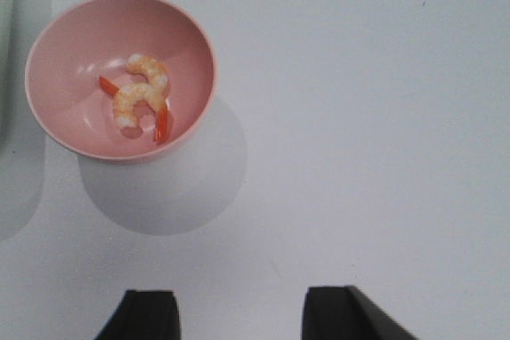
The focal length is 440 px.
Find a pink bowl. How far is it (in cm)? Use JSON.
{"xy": [89, 42], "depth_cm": 34.3}
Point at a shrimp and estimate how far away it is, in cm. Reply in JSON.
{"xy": [147, 66], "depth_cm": 35.6}
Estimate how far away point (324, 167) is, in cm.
36.3
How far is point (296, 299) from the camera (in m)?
0.334
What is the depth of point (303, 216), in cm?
35.1
